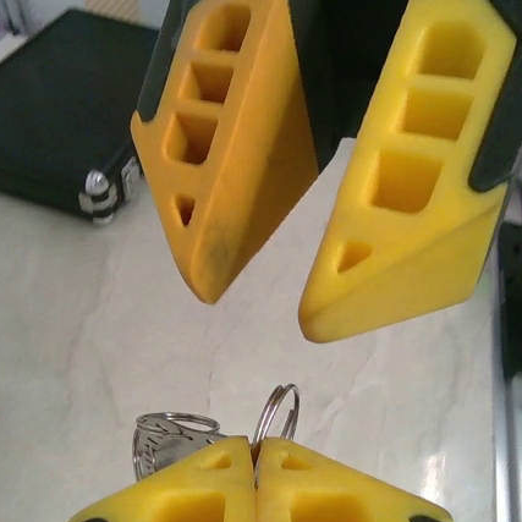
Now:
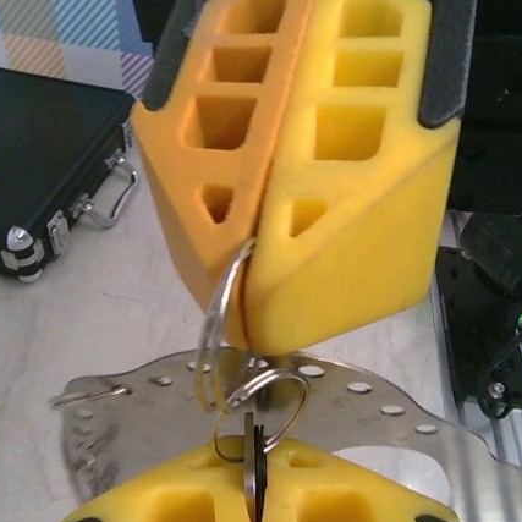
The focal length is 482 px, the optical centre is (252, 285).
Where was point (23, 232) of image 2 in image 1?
[101, 176]
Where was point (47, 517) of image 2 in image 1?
[115, 440]
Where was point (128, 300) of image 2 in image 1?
hidden
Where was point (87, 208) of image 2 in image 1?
hidden
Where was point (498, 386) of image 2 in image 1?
out of view
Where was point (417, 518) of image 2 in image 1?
on the gripper
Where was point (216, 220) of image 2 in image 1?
moved
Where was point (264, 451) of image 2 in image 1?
on the gripper
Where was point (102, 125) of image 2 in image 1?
hidden
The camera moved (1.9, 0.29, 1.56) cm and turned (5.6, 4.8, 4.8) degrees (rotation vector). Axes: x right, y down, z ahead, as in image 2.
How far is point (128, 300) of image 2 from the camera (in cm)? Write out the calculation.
Same point in image 1: hidden, so can't triangulate
Depth by eye ≈ 47.1 cm
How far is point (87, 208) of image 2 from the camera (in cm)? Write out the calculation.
Same point in image 1: hidden, so can't triangulate
Depth by eye ≈ 51.7 cm
